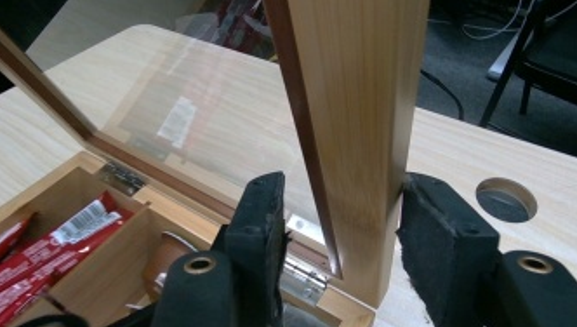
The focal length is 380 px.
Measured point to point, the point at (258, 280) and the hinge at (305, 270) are 130 mm apart.
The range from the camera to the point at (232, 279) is 65 mm.
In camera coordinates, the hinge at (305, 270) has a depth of 196 mm.
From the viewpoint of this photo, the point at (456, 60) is 1603 mm away.
